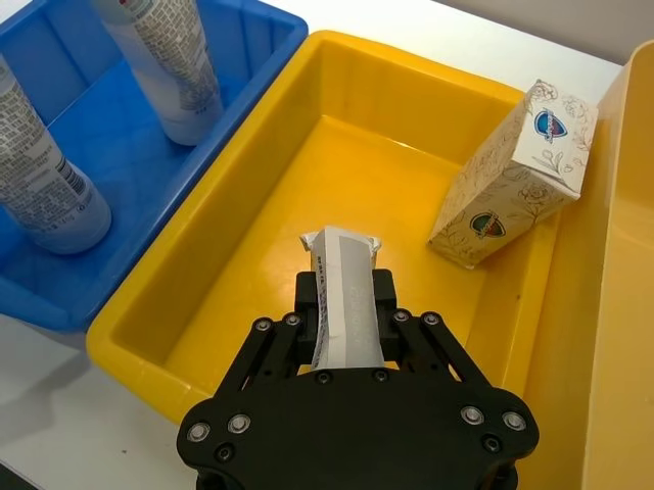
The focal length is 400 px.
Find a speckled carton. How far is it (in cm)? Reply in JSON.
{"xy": [510, 174], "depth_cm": 18.1}
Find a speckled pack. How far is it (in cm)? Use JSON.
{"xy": [341, 259], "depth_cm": 14.5}
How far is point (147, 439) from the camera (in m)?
0.215
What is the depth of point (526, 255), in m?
0.200
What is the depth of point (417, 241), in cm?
26.7
